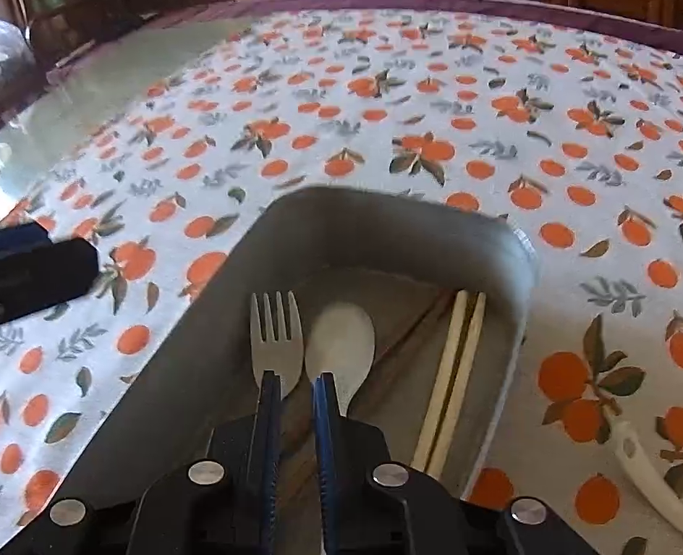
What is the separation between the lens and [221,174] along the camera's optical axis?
0.331 metres

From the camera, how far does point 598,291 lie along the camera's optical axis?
209mm

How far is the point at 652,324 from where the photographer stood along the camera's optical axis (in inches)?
7.47

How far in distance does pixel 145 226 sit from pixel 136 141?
0.514 feet

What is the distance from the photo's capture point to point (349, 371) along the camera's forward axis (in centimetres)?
18.9

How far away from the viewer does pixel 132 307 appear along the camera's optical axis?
0.818ft

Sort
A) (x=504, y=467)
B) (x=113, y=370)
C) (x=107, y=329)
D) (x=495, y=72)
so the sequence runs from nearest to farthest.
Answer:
(x=504, y=467) < (x=113, y=370) < (x=107, y=329) < (x=495, y=72)

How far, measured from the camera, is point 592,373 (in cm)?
18.1

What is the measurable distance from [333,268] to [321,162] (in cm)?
11.2

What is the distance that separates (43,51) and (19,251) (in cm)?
175.1

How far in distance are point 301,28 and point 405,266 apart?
19.53 inches

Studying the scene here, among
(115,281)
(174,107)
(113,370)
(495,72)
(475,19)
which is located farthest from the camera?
(475,19)

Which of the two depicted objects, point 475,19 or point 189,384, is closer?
point 189,384

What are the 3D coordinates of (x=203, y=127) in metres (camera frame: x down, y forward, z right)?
(-0.143, 0.393, -0.129)

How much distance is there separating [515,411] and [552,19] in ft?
3.174

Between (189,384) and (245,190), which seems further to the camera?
(245,190)

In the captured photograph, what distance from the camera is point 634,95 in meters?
0.341

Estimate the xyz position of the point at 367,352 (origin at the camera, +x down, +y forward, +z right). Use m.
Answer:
(0.033, 0.197, 0.012)

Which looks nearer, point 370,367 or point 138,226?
point 370,367

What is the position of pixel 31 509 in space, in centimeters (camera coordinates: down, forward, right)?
(12.1, 16.5, -15.6)

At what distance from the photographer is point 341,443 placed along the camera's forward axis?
0.092 metres

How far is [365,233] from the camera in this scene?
219 mm

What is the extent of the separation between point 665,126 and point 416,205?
0.975 ft
